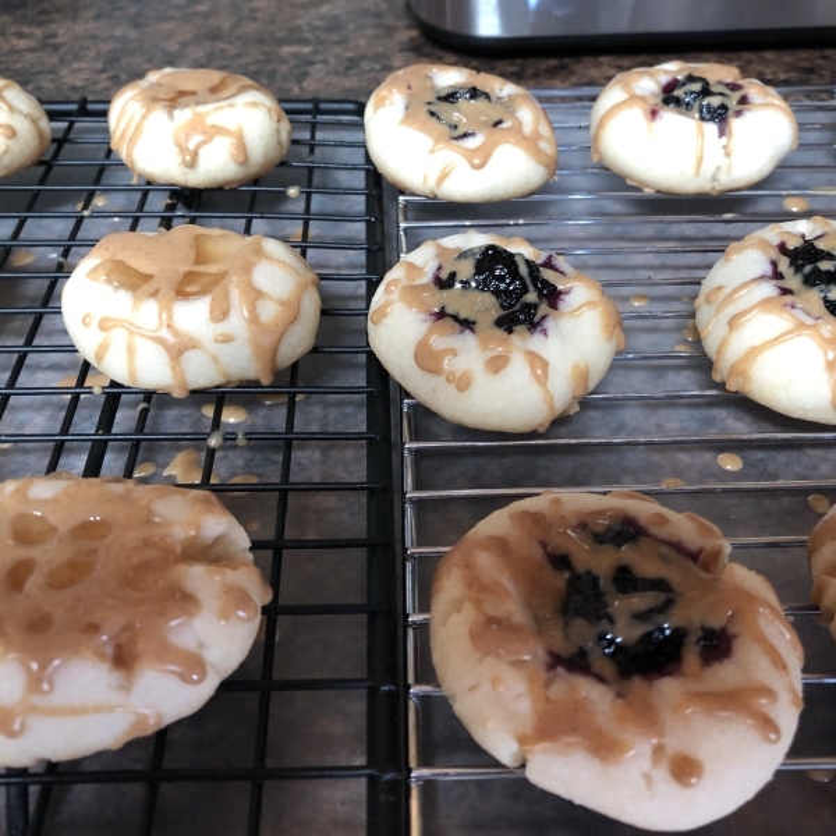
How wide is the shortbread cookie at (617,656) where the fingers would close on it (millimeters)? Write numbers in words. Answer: Sixty-five millimetres
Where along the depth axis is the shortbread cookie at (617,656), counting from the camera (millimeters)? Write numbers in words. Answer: One hundred eighty-five millimetres
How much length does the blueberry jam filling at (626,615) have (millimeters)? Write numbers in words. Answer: Thirty-five millimetres
